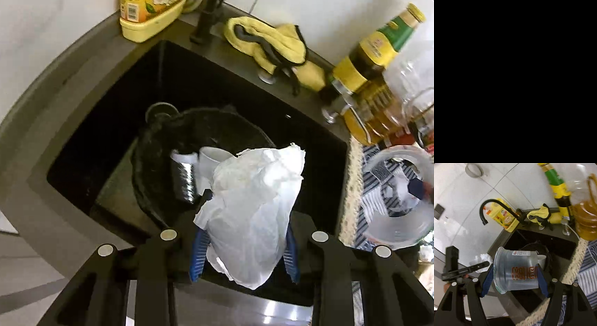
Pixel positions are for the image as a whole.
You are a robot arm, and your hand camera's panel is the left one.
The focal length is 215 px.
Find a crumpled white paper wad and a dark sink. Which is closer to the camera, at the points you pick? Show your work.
Crumpled white paper wad: at (256, 209), depth ~ 8.7 cm
Dark sink: at (113, 119), depth ~ 30.4 cm
Comparison: 8.7 < 30.4
Answer: crumpled white paper wad
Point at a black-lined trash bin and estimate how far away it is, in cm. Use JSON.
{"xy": [148, 160], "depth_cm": 30.0}
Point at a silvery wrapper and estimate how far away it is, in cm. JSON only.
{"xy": [184, 181], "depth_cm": 37.7}
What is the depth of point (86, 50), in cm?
24.0
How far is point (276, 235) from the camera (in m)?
0.086
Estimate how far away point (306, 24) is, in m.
0.365
